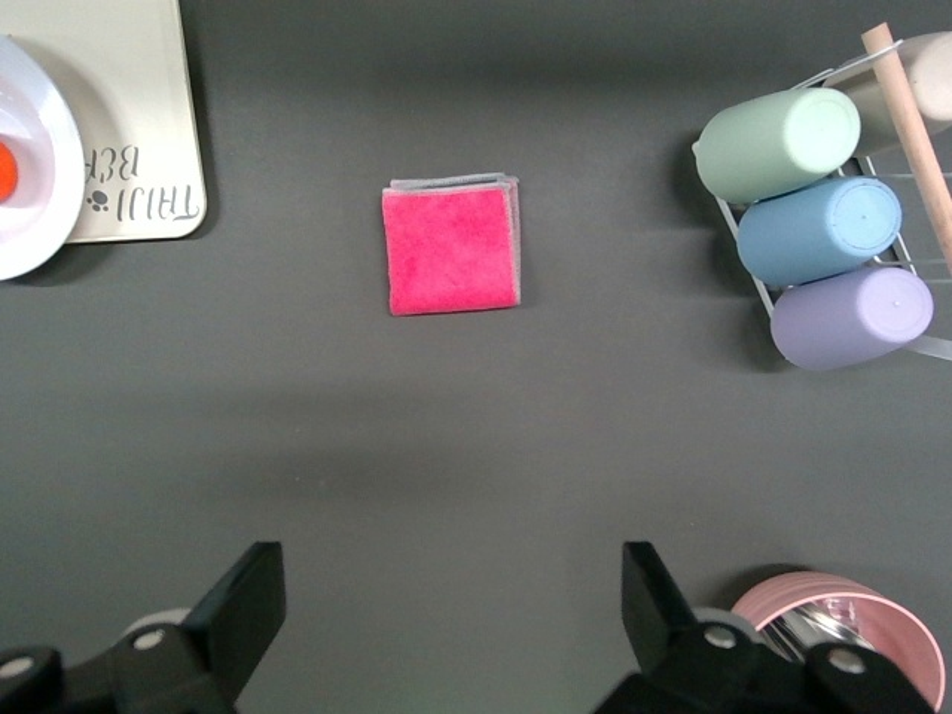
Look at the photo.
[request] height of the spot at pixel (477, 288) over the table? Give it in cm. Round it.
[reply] Its height is 2cm.
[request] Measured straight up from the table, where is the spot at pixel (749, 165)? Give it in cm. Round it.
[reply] It's 11cm up.
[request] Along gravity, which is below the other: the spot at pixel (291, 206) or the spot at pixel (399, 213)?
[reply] The spot at pixel (291, 206) is lower.
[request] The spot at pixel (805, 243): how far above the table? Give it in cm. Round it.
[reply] Its height is 13cm.
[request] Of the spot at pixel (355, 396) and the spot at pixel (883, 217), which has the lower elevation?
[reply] It's the spot at pixel (355, 396).
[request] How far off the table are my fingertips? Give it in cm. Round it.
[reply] The drop is 40cm.
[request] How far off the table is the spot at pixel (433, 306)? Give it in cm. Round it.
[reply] It's 2cm up.
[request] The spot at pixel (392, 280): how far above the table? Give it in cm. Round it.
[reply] Its height is 2cm.
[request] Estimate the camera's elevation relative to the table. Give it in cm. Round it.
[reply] It's 54cm up.
